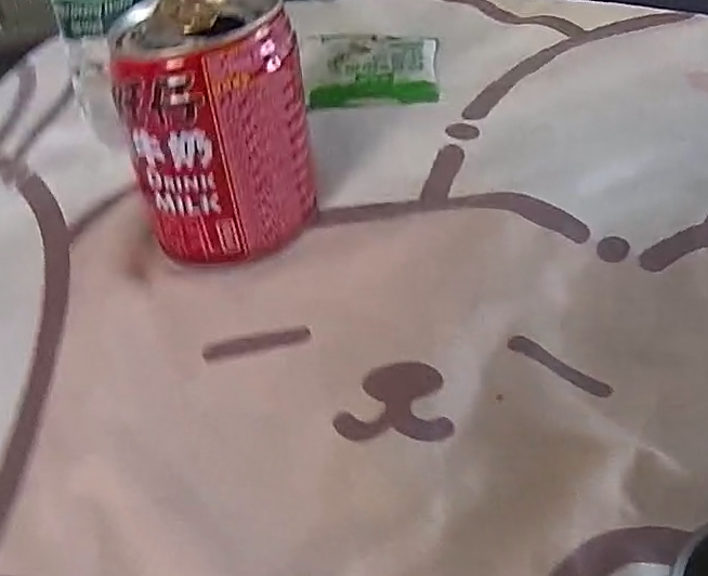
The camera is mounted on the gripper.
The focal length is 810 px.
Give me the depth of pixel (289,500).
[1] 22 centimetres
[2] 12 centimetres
1

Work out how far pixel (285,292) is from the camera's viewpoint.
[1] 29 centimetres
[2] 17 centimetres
1

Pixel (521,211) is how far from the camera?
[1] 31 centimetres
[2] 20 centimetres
1

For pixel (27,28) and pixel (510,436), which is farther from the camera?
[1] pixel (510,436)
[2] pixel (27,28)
2

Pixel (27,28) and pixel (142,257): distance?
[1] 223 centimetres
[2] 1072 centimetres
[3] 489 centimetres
1

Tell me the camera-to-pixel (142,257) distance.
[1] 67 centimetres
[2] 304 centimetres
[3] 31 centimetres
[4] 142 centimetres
3

